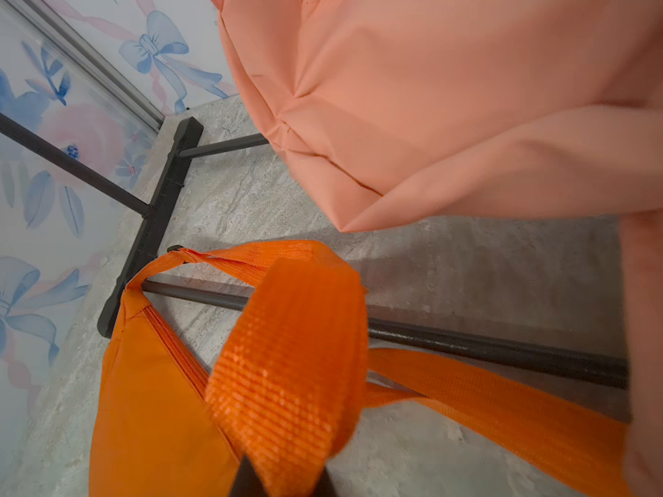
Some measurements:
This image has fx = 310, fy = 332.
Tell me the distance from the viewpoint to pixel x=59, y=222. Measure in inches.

17.9 in

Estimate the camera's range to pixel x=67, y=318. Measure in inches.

18.5 in

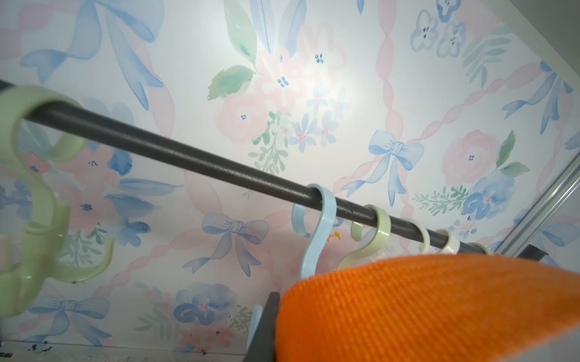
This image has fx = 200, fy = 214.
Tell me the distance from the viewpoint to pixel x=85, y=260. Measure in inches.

15.8 in

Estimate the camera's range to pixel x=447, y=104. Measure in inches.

17.2 in

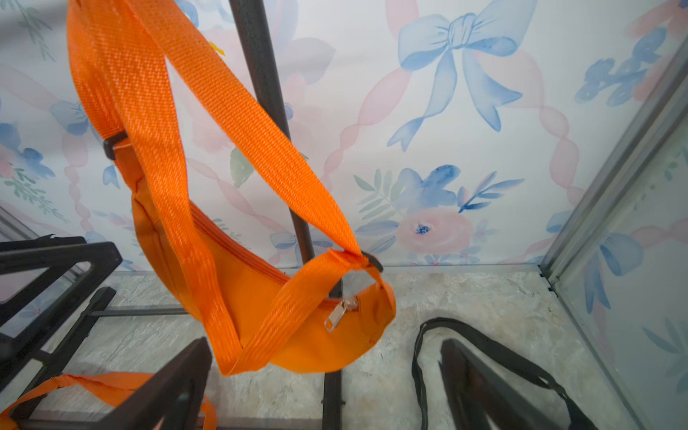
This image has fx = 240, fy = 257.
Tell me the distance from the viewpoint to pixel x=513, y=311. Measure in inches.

16.9 in

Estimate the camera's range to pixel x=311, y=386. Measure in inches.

15.6 in

